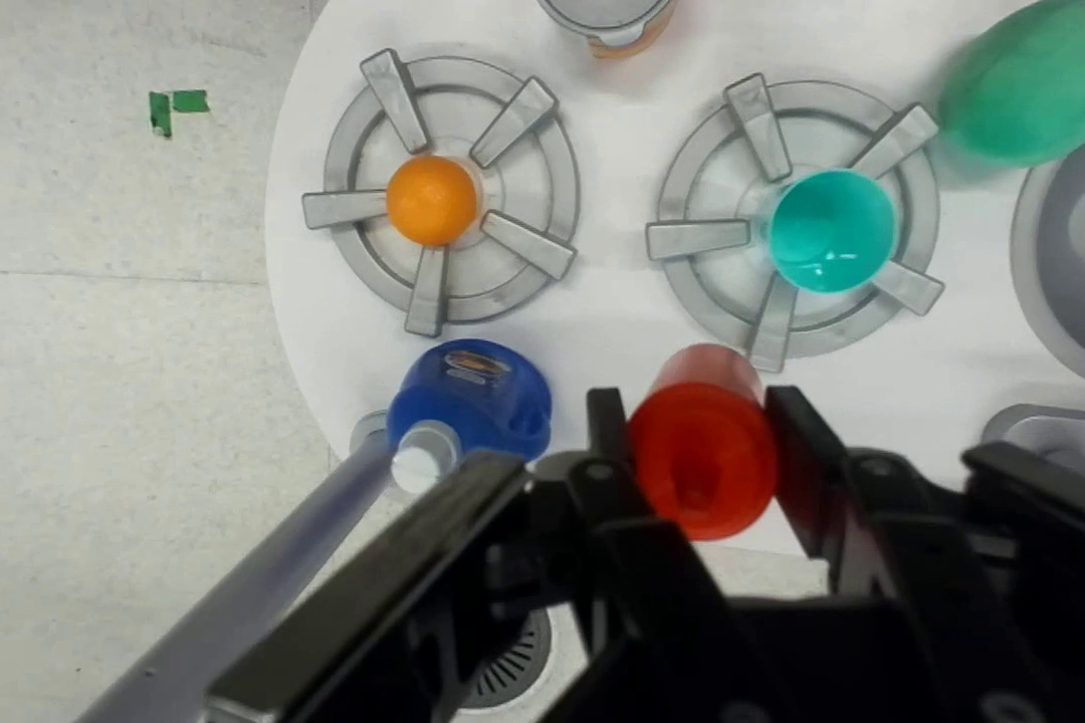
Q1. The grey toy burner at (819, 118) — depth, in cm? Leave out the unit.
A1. 35.2

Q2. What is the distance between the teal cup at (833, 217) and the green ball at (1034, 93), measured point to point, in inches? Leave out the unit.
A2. 3.9

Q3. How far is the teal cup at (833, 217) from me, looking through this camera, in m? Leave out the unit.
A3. 0.286

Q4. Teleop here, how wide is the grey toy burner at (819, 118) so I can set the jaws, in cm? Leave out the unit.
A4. 13.9

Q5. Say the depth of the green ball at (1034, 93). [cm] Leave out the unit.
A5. 29.4

